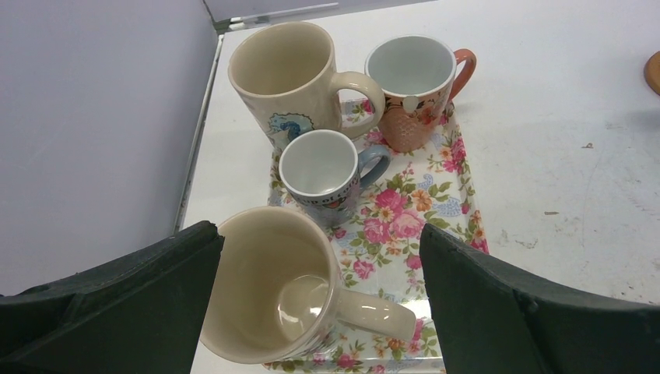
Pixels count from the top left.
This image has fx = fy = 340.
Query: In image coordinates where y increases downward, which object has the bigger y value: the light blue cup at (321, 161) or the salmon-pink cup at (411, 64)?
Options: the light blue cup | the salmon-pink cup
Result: the light blue cup
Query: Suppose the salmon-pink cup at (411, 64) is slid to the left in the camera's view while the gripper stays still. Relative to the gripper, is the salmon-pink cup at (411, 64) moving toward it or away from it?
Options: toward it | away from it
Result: toward it
